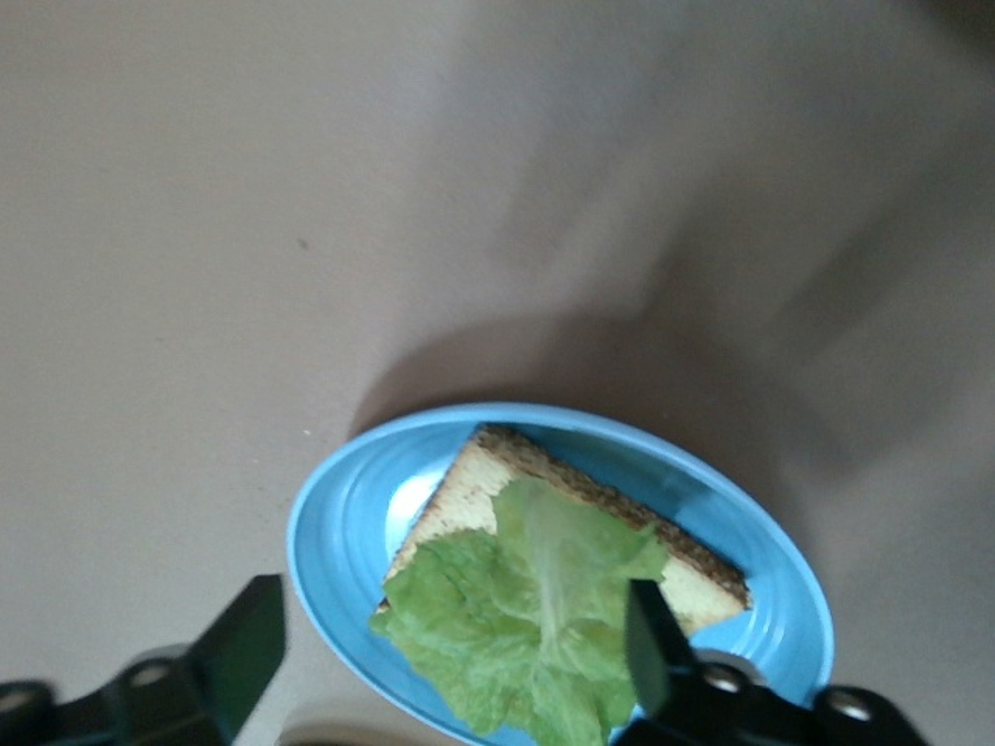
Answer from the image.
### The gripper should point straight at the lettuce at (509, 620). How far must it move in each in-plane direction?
right: 1.4 centimeters, then down: 3.6 centimeters

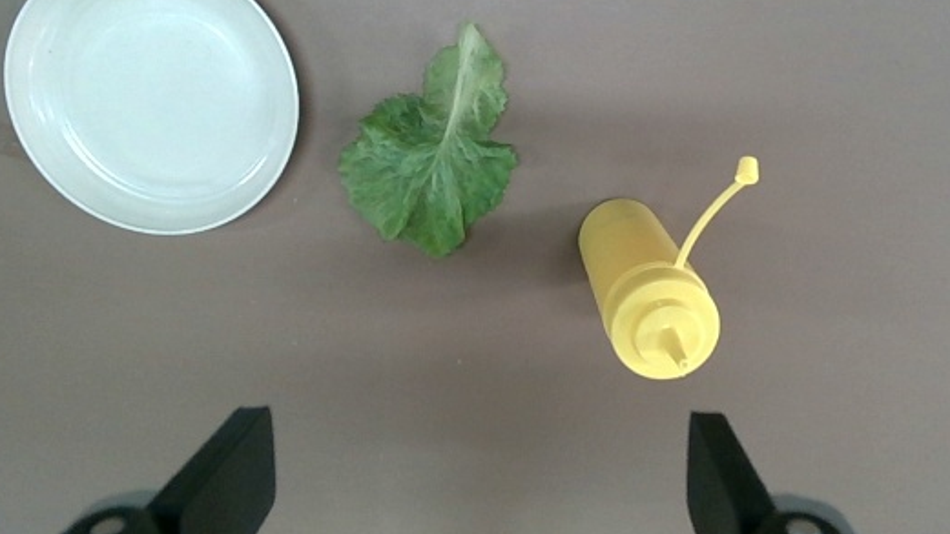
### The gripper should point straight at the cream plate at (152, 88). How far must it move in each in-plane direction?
left: 26.1 centimeters, then up: 8.0 centimeters

